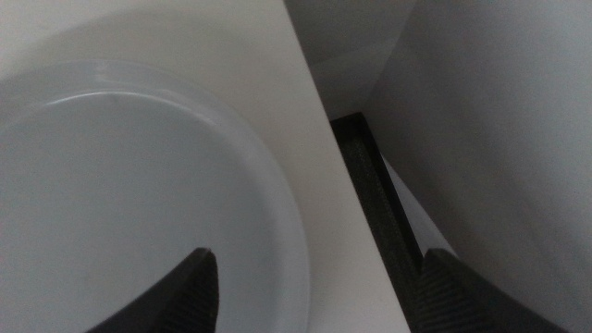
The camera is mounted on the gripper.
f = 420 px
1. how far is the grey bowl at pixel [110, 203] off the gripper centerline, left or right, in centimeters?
Left by 9.5cm.
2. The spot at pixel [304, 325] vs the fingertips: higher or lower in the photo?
Lower.
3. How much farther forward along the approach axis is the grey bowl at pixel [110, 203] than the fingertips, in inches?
3.2in.
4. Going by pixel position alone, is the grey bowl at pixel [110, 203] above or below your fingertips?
Above.
